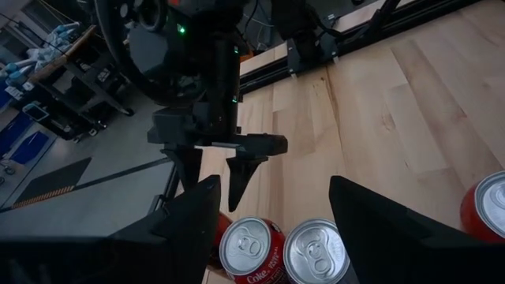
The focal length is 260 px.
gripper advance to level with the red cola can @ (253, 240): 9.1 centimeters
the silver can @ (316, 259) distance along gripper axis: 5.7 centimeters
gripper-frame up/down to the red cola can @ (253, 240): down: 10.5 centimeters
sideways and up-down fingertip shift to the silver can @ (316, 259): right: 3.8 centimeters / down: 9.4 centimeters
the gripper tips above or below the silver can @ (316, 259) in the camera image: above
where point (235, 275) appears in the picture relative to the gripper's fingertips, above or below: below
